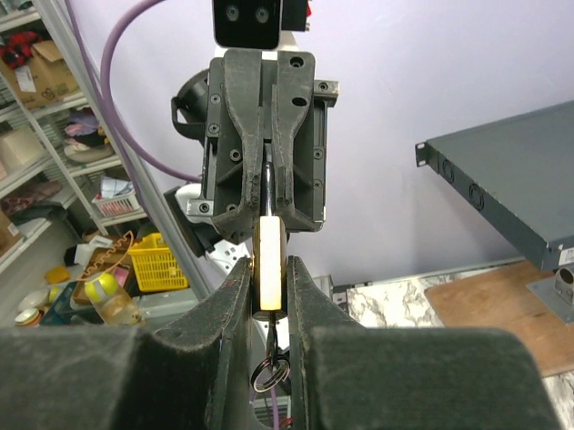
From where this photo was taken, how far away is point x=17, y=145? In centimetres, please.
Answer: 211.8 centimetres
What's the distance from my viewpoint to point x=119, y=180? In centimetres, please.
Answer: 234.6 centimetres
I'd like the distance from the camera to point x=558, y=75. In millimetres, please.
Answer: 572 millimetres
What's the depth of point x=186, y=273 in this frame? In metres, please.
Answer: 0.806 metres
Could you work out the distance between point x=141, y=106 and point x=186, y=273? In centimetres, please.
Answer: 36.7 centimetres
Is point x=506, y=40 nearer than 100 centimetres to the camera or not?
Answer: Yep
